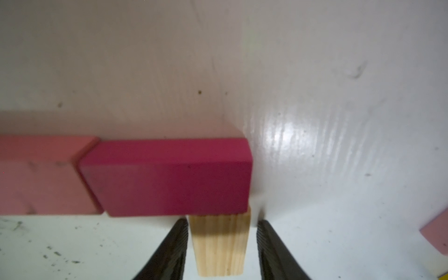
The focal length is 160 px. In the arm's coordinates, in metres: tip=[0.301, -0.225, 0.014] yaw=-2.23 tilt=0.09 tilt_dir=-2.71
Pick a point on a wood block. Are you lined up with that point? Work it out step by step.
Wood block: at (219, 244)
Spot straight below the gripper: (223, 228)
Offset right in the picture ≈ -0.003 m
Offset up in the picture ≈ 0.006 m, after correcting for the viewing angle (in raw pixels, the point is below the landing spot)
Picture right, in the arm's axes = (cos(yaw), sin(yaw)) = (cos(-2.23), sin(-2.23)) = (-0.612, -0.790)
Picture up, in the arm's axes = (-sin(yaw), cos(yaw)) = (0.790, -0.612)
Move = offset right × picture right + offset up × picture up = -0.003 × (-0.612, -0.790) + 0.006 × (0.790, -0.612) = (0.007, -0.001) m
New position = tip + move = (0.301, -0.225) + (0.007, -0.001) = (0.308, -0.226) m
Length of the move = √(0.007² + (-0.001)²) = 0.007 m
Lined up (within 0.02 m)? 0.007 < 0.02, so yes
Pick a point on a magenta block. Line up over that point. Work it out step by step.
Magenta block: at (169, 176)
Spot straight below the gripper: (223, 228)
Offset right in the picture ≈ -0.020 m
Offset up in the picture ≈ 0.052 m
Picture right, in the arm's axes = (cos(yaw), sin(yaw)) = (cos(-2.23), sin(-2.23)) = (-0.612, -0.790)
Picture up, in the arm's axes = (-sin(yaw), cos(yaw)) = (0.790, -0.612)
Move = offset right × picture right + offset up × picture up = -0.020 × (-0.612, -0.790) + 0.052 × (0.790, -0.612) = (0.053, -0.016) m
New position = tip + move = (0.301, -0.225) + (0.053, -0.016) = (0.354, -0.241) m
Length of the move = √(0.053² + (-0.016)²) = 0.055 m
Lined up already (within 0.02 m)? 0.055 ≥ 0.02, so no
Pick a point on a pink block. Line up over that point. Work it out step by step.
Pink block: at (41, 174)
Spot straight below the gripper: (223, 228)
Offset right in the picture ≈ -0.064 m
Offset up in the picture ≈ 0.055 m
Picture right, in the arm's axes = (cos(yaw), sin(yaw)) = (cos(-2.23), sin(-2.23)) = (-0.612, -0.790)
Picture up, in the arm's axes = (-sin(yaw), cos(yaw)) = (0.790, -0.612)
Move = offset right × picture right + offset up × picture up = -0.064 × (-0.612, -0.790) + 0.055 × (0.790, -0.612) = (0.083, 0.017) m
New position = tip + move = (0.301, -0.225) + (0.083, 0.017) = (0.384, -0.208) m
Length of the move = √(0.083² + 0.017²) = 0.085 m
Lined up already (within 0.02 m)? 0.085 ≥ 0.02, so no
